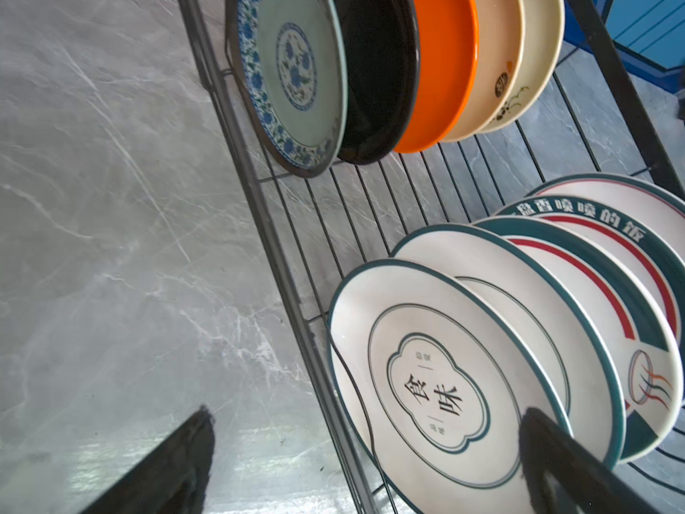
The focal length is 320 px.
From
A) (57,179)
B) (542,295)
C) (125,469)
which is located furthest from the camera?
(57,179)

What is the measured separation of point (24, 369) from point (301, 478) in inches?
7.88

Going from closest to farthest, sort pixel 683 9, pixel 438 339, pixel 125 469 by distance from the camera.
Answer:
pixel 438 339 < pixel 125 469 < pixel 683 9

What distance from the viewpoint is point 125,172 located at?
0.862ft

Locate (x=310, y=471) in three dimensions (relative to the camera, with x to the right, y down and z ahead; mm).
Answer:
(-24, 159, 259)

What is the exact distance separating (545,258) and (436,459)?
147mm

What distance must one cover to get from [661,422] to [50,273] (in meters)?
0.40

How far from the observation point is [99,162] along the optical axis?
259 millimetres

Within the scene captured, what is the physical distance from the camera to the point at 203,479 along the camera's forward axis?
9.2 cm

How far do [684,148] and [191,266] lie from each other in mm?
859

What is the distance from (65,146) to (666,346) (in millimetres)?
415

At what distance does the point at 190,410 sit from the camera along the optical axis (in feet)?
0.80

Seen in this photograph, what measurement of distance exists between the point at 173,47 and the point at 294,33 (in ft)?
0.47

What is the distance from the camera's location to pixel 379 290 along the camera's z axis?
214 mm

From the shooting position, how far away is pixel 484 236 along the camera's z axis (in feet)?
0.57

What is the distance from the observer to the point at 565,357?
158 mm

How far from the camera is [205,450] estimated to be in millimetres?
93

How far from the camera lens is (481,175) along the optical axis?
374 millimetres

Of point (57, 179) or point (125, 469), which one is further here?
point (57, 179)

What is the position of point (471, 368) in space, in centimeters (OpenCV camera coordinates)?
(7.7, 6.1, 18.2)

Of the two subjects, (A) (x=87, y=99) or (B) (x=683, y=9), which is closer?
(A) (x=87, y=99)

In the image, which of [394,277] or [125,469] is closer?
[394,277]

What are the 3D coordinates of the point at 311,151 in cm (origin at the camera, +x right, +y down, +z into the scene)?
(-2.3, -7.7, 24.8)
